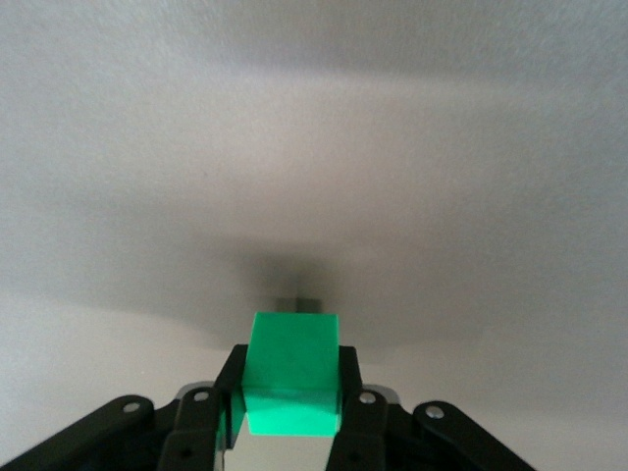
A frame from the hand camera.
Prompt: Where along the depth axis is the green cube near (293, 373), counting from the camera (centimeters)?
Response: 13.5 cm.

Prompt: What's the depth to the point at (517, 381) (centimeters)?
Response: 18.5 cm.

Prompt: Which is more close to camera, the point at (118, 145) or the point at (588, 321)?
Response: The point at (118, 145).

